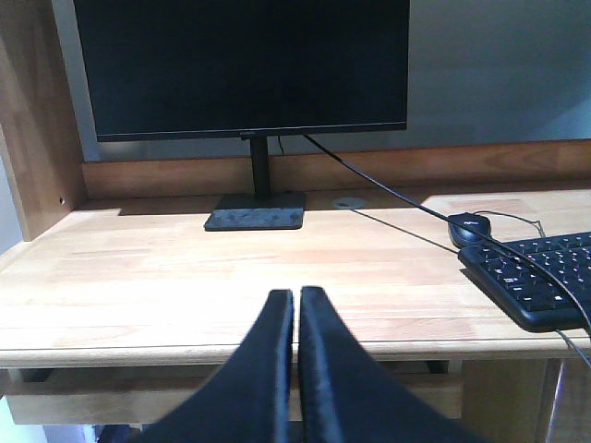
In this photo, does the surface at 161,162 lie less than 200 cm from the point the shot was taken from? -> Yes.
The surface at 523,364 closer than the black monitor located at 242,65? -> Yes.
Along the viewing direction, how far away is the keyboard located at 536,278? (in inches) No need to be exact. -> It's roughly 21 in from the lens.
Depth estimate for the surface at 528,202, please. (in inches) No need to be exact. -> Somewhere near 33 in.
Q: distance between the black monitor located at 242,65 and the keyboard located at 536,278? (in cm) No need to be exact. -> ~53 cm
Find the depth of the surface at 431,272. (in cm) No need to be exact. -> Its depth is about 62 cm.
